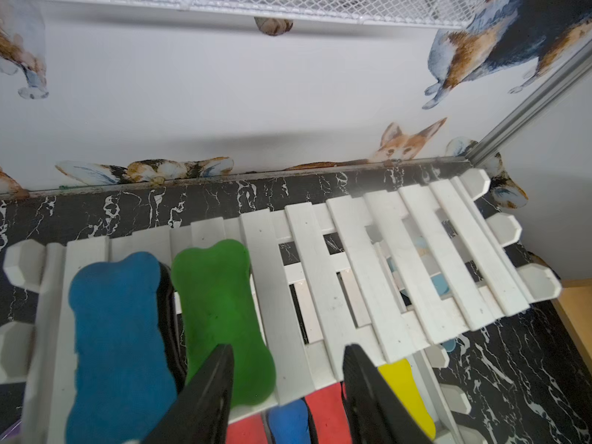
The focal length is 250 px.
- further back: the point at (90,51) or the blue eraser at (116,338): The point at (90,51)
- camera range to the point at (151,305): 0.11 metres
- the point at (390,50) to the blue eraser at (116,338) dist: 0.45 metres
